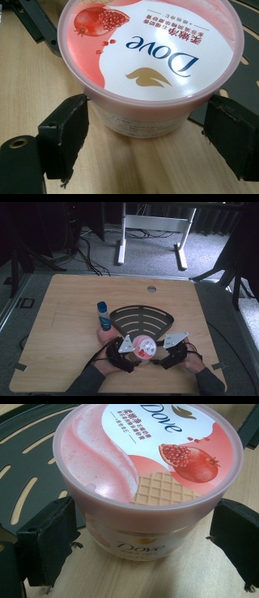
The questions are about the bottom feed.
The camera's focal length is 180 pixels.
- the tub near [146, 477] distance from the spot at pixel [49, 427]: 21.9 cm
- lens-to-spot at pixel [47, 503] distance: 17.0 cm
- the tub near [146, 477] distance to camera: 6.9 cm
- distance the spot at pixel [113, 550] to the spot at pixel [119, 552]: 0.4 cm
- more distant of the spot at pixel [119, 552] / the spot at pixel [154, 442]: The spot at pixel [119, 552]
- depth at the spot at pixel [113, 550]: 10.2 cm
